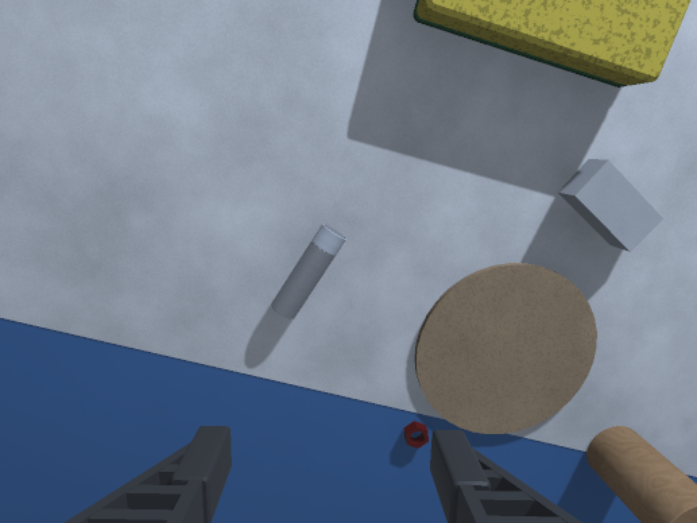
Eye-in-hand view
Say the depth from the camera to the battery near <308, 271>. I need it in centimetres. 23.2 cm.
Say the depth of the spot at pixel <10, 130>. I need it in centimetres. 21.5 cm.
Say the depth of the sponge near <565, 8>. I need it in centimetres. 20.5 cm.
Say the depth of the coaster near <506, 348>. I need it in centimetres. 26.6 cm.
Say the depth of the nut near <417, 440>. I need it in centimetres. 27.7 cm.
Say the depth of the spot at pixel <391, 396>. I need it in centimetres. 27.1 cm.
